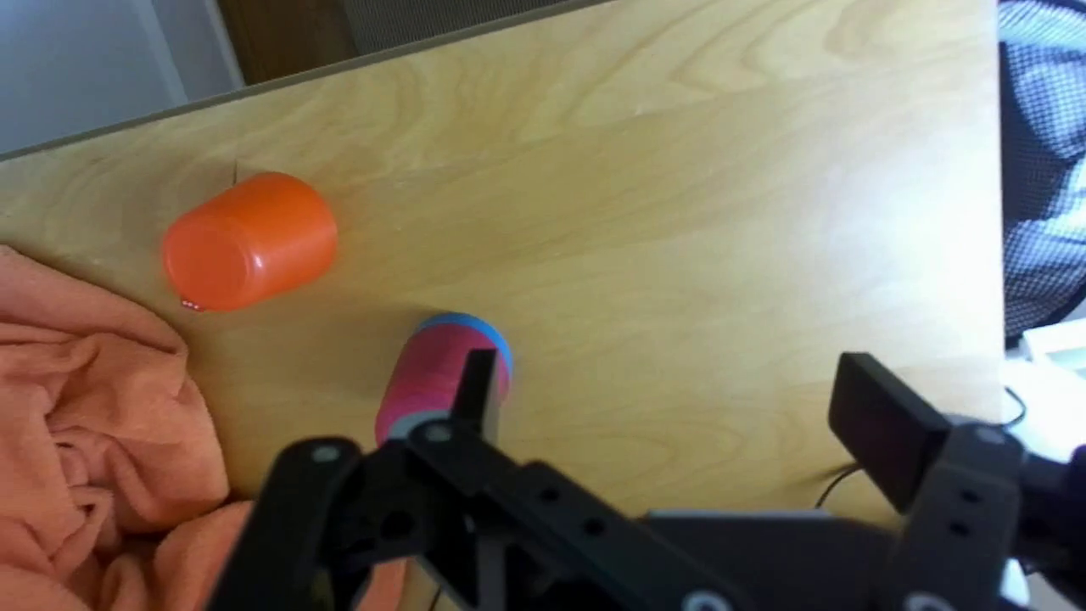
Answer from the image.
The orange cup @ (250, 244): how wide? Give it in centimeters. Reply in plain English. Measured across, the orange cup @ (250, 244) comes to 6.3 centimeters.
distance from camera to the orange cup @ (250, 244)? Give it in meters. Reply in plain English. Looking through the camera, the orange cup @ (250, 244) is about 0.335 meters away.
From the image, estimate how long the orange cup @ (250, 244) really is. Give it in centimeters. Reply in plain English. Taking its longest dimension, the orange cup @ (250, 244) measures about 10.1 centimeters.
